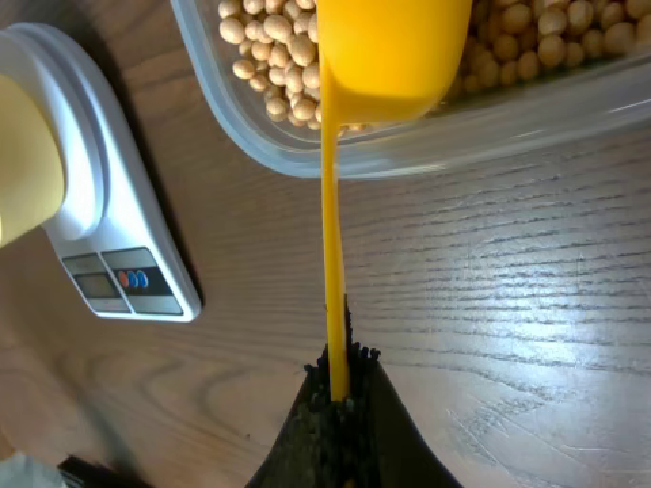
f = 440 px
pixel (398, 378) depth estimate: 24 cm.
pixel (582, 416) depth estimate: 19 cm.
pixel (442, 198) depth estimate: 19 cm.
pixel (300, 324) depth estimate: 27 cm.
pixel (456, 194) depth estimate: 18 cm.
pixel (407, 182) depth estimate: 19 cm.
